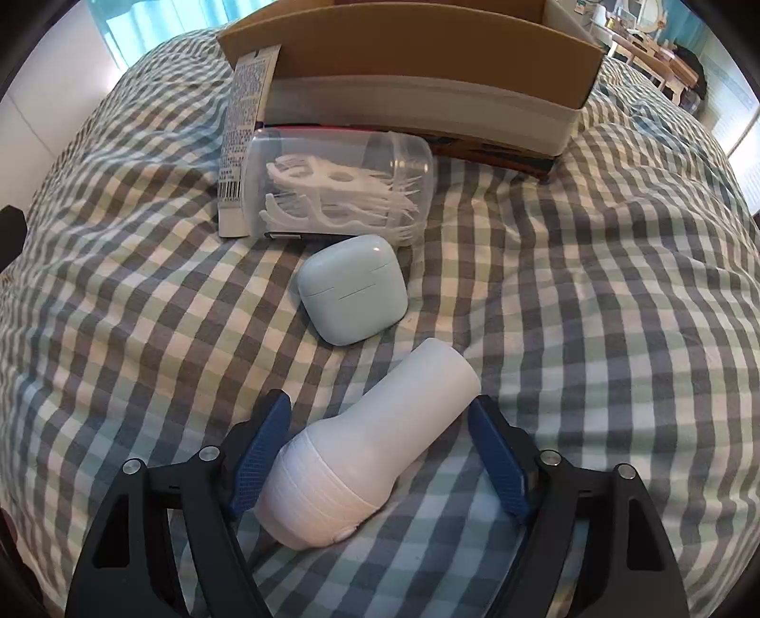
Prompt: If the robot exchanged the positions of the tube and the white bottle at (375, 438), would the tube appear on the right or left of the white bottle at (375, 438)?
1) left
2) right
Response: 2) right

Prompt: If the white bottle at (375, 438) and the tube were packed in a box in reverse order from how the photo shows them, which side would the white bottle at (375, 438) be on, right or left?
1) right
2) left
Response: 2) left

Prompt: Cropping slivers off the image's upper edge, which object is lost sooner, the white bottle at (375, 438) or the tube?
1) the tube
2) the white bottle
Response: 1) the tube

